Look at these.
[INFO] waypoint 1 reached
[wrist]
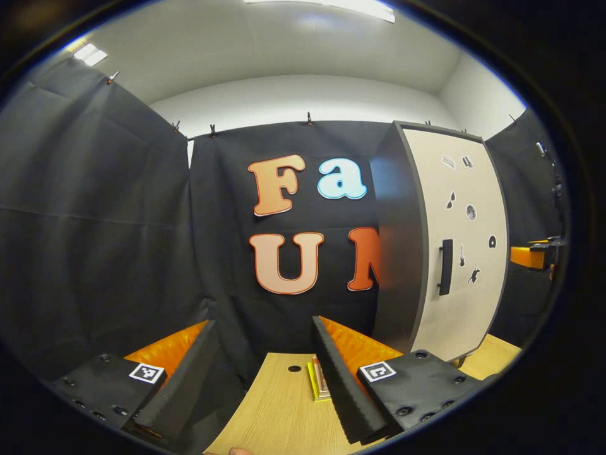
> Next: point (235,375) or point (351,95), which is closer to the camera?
It looks like point (235,375) is nearer.
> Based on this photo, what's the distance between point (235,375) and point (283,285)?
They're about 75.2cm apart.
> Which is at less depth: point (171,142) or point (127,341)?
Point (127,341) is nearer the lens.
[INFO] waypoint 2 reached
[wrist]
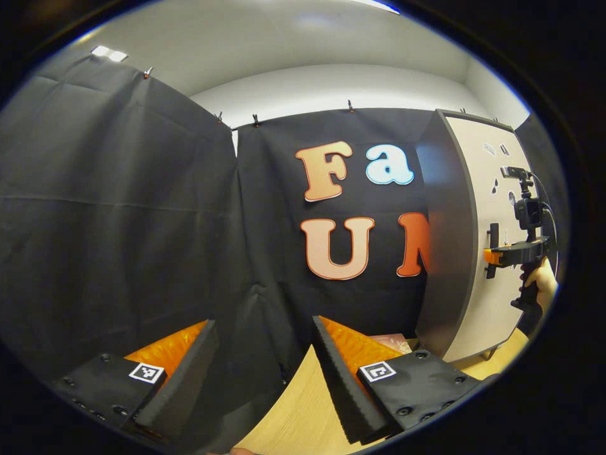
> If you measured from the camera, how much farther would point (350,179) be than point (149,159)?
Point (350,179) is 50.3cm farther back.
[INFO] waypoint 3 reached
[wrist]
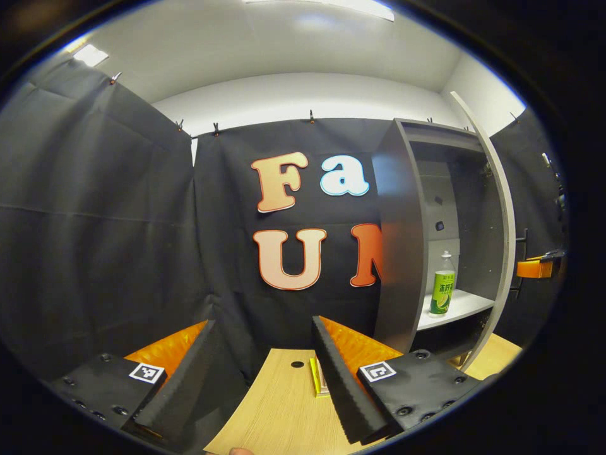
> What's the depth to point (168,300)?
60.1cm.
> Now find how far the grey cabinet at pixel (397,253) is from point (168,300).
The distance is about 85.4cm.
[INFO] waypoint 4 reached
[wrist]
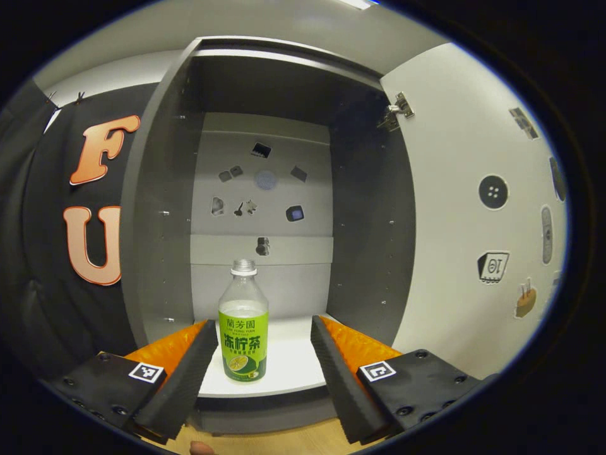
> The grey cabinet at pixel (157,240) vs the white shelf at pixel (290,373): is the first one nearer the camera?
yes
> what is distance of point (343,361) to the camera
Maybe 8.7cm.
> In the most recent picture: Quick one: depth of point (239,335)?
About 19.9cm.
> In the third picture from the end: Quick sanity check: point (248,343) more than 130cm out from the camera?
no
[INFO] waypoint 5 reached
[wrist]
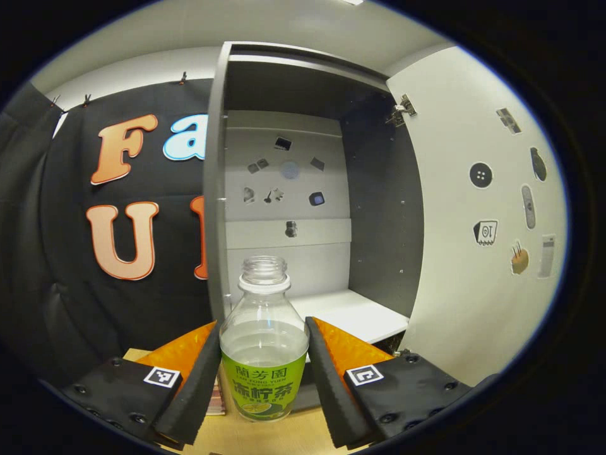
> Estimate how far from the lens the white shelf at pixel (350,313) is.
Somewhere near 42.1cm.
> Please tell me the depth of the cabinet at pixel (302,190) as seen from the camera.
Approximately 55.7cm.
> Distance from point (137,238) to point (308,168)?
Around 62.8cm, point to point.
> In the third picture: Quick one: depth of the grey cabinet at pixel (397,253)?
That's 62.2cm.
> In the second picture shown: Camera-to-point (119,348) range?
Roughly 24.8cm from the viewpoint.
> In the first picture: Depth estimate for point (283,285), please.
Point (283,285) sits about 88.9cm away.
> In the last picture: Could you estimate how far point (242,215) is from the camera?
49.9cm from the camera.
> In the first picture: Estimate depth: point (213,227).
90.4cm.
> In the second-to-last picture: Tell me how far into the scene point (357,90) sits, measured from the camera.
Close to 34.8cm.
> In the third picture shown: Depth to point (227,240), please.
Looks like 94.7cm.
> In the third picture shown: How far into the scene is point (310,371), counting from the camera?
Around 64.6cm.
